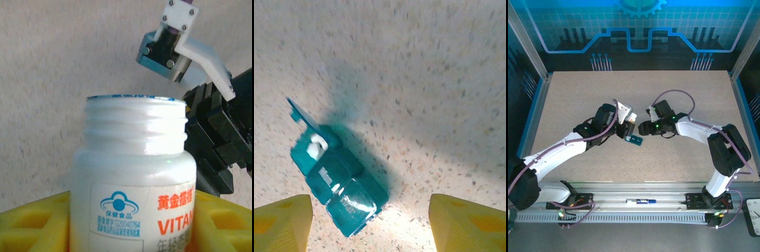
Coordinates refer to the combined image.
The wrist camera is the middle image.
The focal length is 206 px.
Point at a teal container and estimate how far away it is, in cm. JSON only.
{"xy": [337, 175], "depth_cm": 15.1}
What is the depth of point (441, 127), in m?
0.14
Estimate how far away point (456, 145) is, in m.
0.13
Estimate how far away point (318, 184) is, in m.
0.16
